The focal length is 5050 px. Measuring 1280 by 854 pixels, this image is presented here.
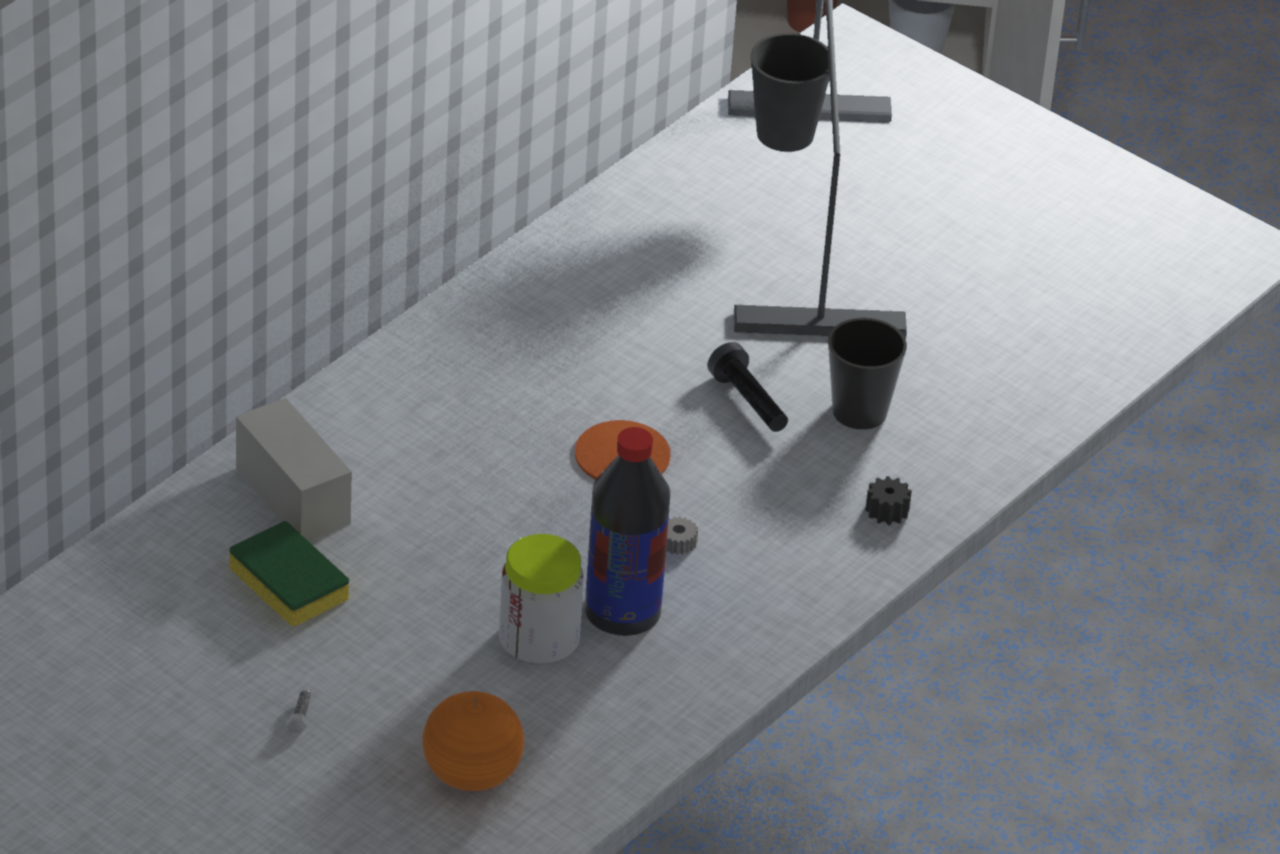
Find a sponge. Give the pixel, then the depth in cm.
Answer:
(289, 573), 435.4 cm

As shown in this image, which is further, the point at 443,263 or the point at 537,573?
the point at 443,263

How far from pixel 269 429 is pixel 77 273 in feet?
0.73

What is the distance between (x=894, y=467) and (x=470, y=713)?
56.6 centimetres

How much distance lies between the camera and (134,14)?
4359mm

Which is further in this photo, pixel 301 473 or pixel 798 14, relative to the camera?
pixel 798 14

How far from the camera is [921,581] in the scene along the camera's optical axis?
4.43 metres

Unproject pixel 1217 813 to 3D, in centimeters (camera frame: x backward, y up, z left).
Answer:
(-553.8, -42.4, -63.4)

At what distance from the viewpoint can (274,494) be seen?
14.552 ft

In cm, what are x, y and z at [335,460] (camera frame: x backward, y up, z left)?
(-441.4, -2.9, 26.6)

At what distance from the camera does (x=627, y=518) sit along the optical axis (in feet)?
14.00

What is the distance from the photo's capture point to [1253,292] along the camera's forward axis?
4759 millimetres

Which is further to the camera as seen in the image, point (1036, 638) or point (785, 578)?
point (1036, 638)

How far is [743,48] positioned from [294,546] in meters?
2.27

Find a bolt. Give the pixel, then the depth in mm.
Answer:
(299, 714), 4238 mm

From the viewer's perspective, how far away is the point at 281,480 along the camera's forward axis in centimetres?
441.1

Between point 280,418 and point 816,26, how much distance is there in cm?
74.2

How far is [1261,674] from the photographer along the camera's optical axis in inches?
224.81

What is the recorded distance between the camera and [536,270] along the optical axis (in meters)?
4.72
